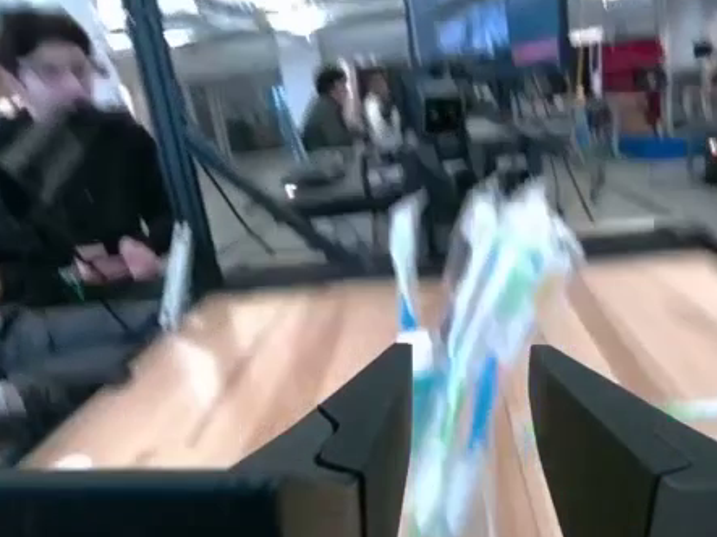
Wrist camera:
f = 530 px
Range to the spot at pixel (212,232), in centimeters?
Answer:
78.4
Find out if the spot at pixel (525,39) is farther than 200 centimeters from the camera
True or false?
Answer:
false
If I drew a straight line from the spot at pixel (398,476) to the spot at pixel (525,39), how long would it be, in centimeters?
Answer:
110.0
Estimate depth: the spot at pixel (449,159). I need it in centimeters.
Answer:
54.7
